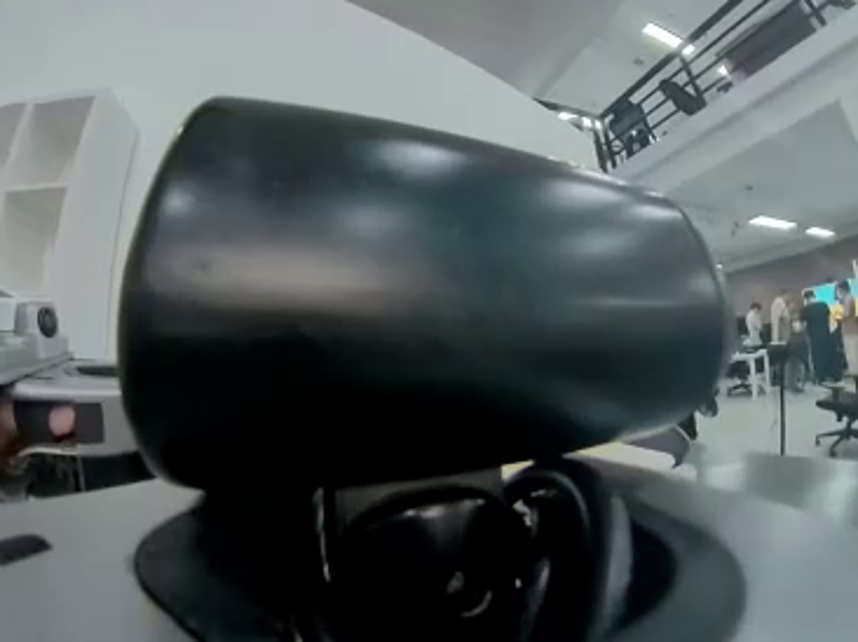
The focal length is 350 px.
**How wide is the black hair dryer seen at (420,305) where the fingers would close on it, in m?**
roughly 0.074 metres

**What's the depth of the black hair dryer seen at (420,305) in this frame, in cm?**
roughly 6.1 centimetres

